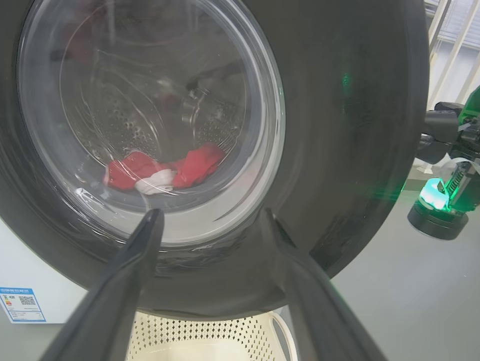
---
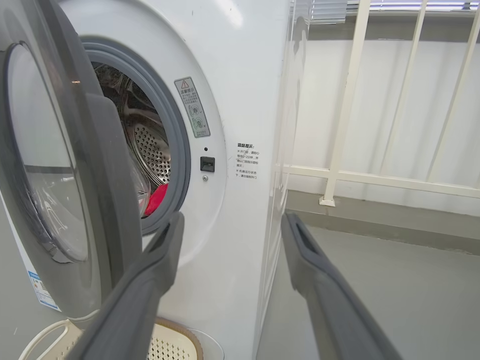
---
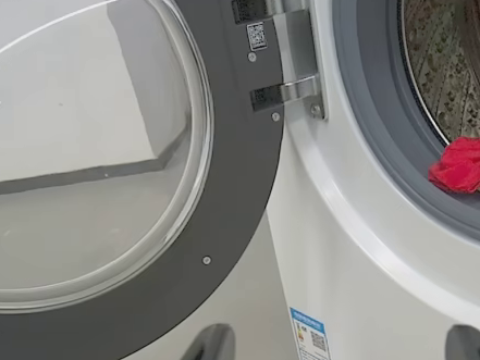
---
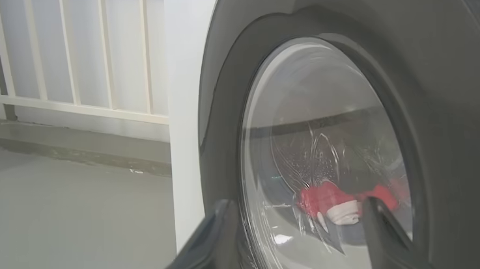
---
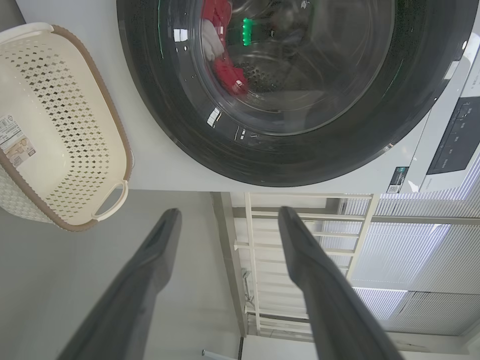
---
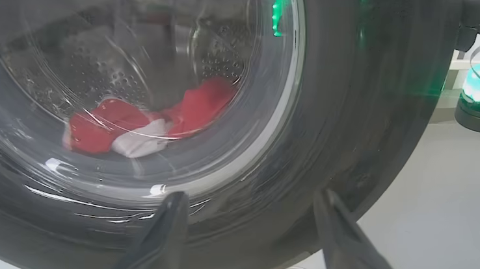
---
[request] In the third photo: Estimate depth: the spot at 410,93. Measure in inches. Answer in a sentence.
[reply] Its depth is about 20.4 inches.
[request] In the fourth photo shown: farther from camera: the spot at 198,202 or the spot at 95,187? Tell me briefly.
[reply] The spot at 95,187, I'd say.
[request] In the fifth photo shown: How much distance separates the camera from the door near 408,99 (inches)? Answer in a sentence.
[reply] The door near 408,99 sits about 14.4 inches away.
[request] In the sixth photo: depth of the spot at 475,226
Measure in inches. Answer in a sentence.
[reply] It's about 29.1 inches away.
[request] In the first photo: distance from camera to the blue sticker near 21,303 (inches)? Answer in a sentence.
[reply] That's 16.9 inches.
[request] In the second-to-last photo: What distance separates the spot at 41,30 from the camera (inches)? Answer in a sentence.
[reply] The spot at 41,30 sits about 12.3 inches away.
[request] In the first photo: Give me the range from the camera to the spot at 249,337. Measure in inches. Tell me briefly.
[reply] Depth: 20.0 inches.
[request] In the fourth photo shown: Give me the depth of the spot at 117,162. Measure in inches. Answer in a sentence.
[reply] The depth is 59.7 inches.
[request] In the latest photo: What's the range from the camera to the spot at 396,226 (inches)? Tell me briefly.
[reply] About 29.3 inches from the camera.
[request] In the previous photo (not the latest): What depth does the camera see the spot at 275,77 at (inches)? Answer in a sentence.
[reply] I'd say 18.9 inches.
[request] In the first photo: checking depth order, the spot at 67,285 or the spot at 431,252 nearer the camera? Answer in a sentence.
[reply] That would be the spot at 67,285.
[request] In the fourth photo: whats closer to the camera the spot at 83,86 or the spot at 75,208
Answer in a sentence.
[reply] The spot at 75,208 is closer.
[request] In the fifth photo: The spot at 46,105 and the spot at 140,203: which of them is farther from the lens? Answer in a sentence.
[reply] The spot at 140,203 sits farther back.
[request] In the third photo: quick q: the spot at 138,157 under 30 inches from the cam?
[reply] yes
